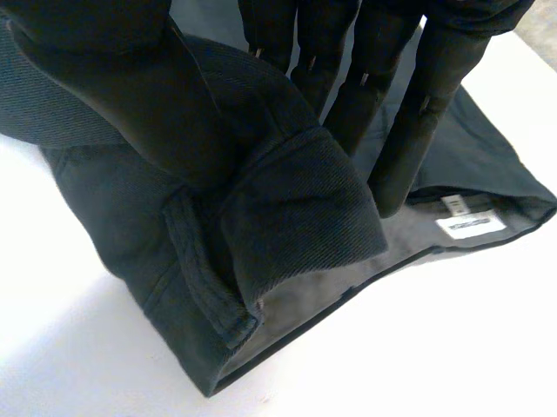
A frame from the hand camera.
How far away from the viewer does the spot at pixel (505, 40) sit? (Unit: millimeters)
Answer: Approx. 523 millimetres.
